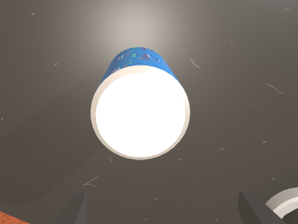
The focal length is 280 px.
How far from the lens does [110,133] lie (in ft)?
0.61

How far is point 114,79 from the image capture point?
0.578 ft

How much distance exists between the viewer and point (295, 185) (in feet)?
1.15

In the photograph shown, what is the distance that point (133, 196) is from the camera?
1.134ft

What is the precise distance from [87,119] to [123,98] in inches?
5.62

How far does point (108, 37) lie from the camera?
285 millimetres

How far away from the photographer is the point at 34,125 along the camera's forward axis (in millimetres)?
311

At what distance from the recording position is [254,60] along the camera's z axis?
0.983ft

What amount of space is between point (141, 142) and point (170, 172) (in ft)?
0.52

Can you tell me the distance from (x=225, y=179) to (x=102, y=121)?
0.705ft

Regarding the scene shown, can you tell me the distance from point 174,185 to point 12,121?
200mm

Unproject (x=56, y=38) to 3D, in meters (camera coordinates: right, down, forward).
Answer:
(-0.093, -0.074, 0.283)

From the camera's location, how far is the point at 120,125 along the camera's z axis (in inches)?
7.30

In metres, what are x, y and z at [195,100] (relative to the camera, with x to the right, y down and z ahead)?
(0.050, -0.012, 0.311)
